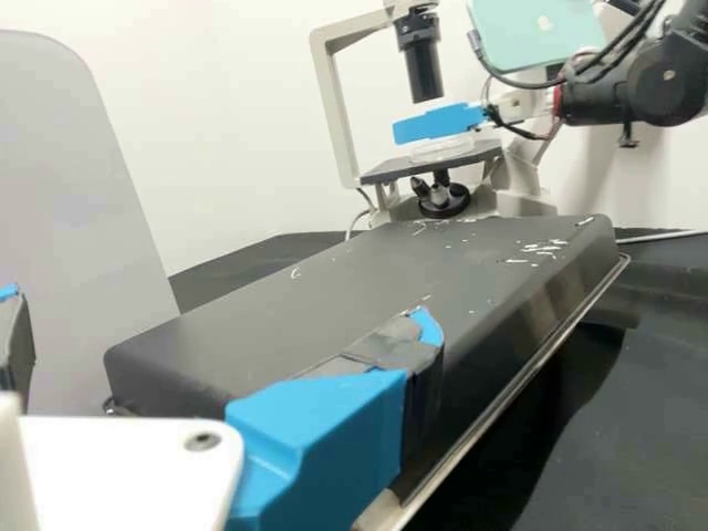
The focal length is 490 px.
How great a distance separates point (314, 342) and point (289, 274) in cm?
16.0

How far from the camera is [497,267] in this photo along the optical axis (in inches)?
14.00

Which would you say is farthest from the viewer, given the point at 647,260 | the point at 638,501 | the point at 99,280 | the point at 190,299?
the point at 190,299

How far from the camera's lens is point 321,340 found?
300mm

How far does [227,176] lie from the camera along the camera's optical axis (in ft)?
3.869

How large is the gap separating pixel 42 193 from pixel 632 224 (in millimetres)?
722

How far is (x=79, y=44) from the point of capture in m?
0.940

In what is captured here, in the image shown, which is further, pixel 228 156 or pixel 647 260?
pixel 228 156

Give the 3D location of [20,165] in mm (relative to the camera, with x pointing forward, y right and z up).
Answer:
(344, -226, 70)

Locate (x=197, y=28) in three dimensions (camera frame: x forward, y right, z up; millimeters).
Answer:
(1116, -343, 533)

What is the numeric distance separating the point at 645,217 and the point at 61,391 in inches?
28.78

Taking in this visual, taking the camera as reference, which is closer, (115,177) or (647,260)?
(115,177)

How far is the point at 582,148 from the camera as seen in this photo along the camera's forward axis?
731 mm

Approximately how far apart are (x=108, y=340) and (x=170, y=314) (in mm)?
58

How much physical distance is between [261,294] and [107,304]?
0.384 feet

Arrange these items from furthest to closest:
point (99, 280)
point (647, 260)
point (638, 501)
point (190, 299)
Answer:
point (190, 299), point (647, 260), point (99, 280), point (638, 501)

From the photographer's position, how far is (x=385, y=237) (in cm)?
51.4

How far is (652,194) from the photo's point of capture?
0.695 meters

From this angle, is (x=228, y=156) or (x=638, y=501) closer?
(x=638, y=501)

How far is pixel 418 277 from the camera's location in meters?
0.372

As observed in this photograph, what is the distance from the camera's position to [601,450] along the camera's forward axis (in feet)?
1.046

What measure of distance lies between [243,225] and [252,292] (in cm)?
82.7

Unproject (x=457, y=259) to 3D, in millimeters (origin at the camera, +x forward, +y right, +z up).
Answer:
(392, 84, 6)
